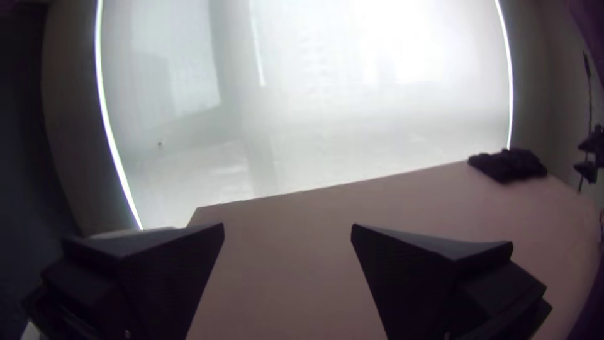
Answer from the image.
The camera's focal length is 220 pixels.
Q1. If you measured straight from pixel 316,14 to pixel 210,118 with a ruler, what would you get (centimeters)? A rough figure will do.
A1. Approximately 47cm.

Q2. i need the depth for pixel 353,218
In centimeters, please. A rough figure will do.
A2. 42cm, roughly.

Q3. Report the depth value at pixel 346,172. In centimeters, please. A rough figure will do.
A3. Looks like 71cm.

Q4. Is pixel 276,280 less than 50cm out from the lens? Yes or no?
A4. yes

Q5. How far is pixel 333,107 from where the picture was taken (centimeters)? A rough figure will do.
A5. Around 64cm.

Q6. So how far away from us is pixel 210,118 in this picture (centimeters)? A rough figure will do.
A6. That's 63cm.

